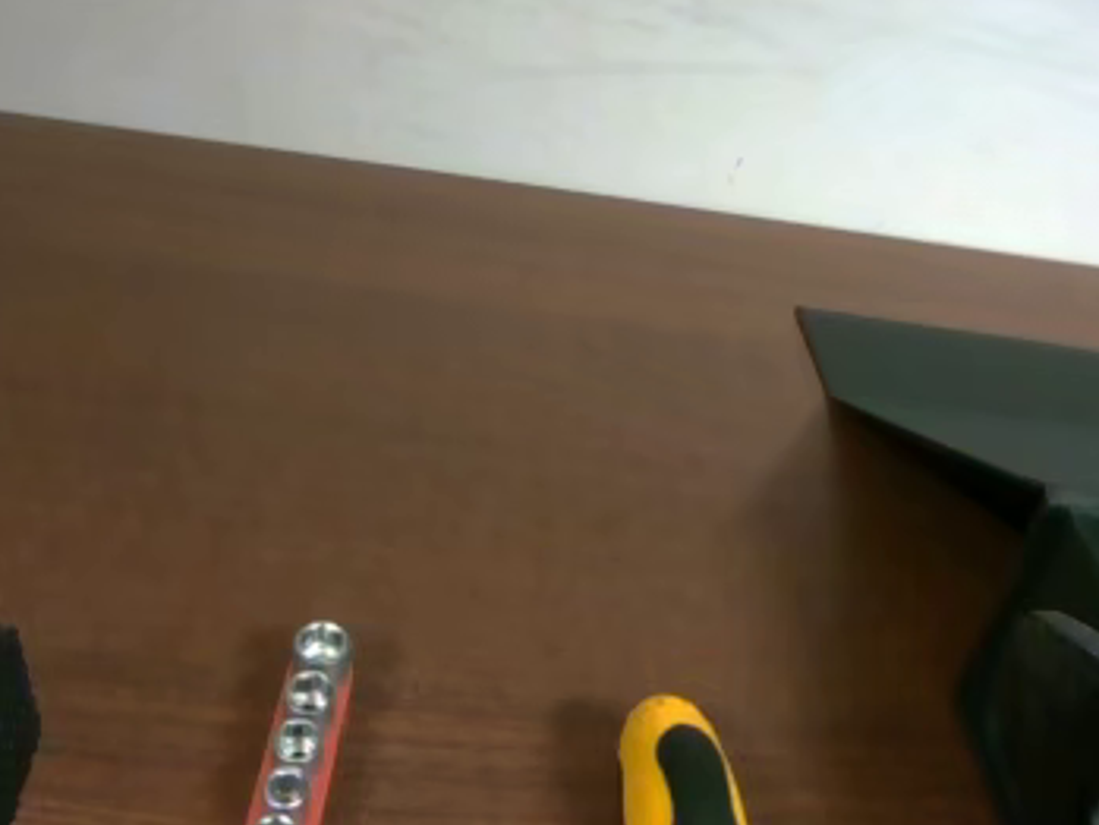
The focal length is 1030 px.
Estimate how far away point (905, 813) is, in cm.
28.5
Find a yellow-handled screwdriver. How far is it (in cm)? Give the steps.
Location: (684, 798)
Endpoints: (625, 790), (735, 783)
Span in the image = sqrt((735 - 625)^2 + (790 - 783)^2) = 110 px
Physical span: about 2.7 cm
Depth = focal length * physical span / span in the image = 1030 * 2.7 / 110 = 25.3 cm
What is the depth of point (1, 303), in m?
0.433
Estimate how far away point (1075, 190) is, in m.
0.633
